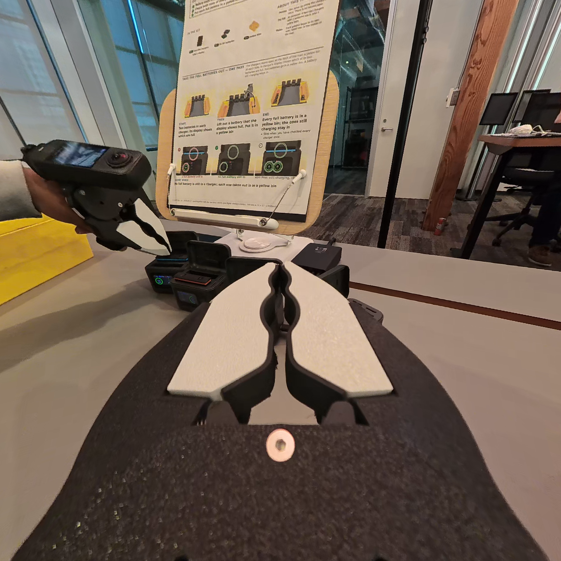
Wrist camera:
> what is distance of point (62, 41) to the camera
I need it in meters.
2.986 meters
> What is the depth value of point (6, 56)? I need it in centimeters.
267.1 centimeters
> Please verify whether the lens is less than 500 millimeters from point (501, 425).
Yes
